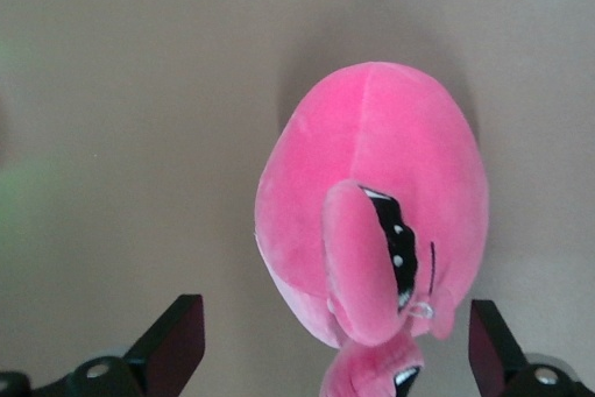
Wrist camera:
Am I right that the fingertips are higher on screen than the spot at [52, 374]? Yes.
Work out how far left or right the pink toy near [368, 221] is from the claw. Should be 1.1 cm right.
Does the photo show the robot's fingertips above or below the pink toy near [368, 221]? The robot's fingertips appear below the pink toy near [368, 221] in the photo.
